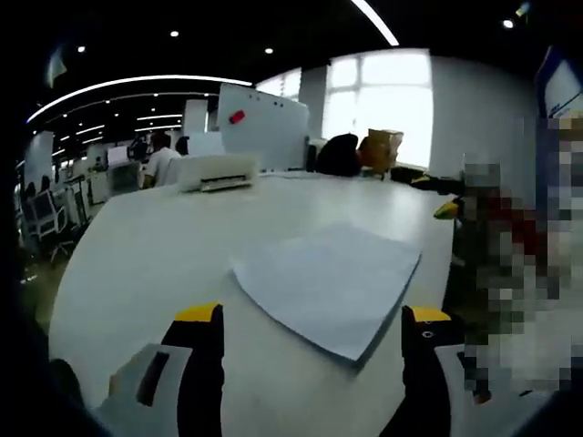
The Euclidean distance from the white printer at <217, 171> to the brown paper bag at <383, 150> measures 137.7 centimetres.
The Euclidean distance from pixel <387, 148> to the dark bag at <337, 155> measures 47.0 centimetres.
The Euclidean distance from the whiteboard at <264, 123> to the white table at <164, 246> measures 123.0 centimetres.
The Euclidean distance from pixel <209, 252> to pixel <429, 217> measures 68.4 centimetres.
